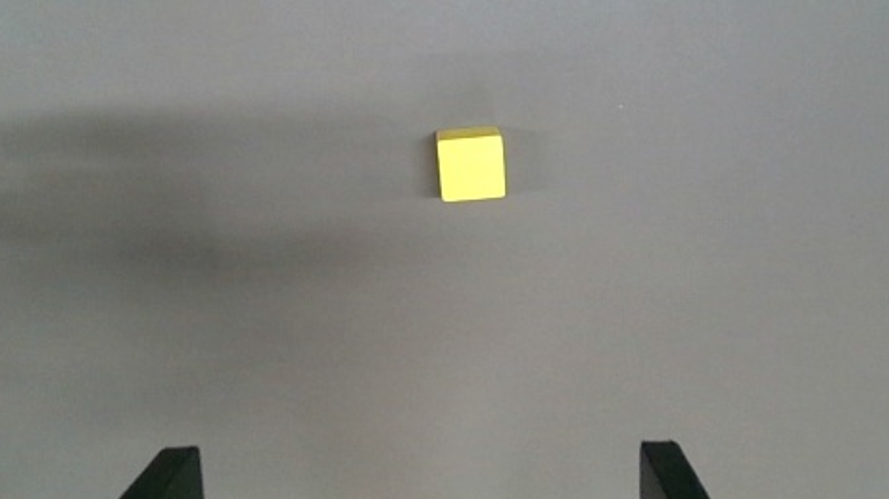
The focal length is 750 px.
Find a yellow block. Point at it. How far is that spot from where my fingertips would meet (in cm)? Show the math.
Where the fingertips would meet: at (422, 457), depth ≈ 16.4 cm
Yellow block: at (469, 154), depth ≈ 56.8 cm
Ahead = object depth - fingertip depth = 56.8 - 16.4 = 40.4 cm
Right of the fingertips ≈ 0.9 cm
Down from the fingertips ≈ -8.5 cm
Distance = √(ahead² + right² + down²) = √(40.4² + 0.9² + (-8.5)²) = 41.3 cm
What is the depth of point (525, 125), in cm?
61.3
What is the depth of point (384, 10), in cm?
58.4
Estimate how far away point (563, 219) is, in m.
0.634
